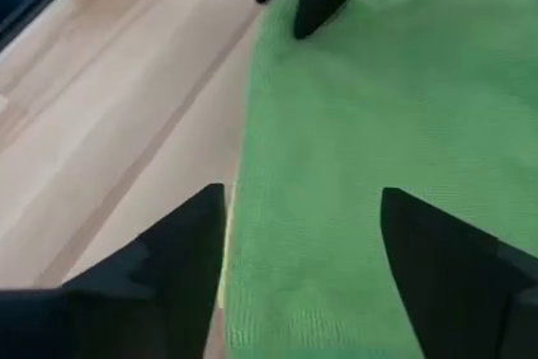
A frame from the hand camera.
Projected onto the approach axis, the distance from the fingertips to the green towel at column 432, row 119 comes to 115 millimeters.
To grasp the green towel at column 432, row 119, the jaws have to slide right.
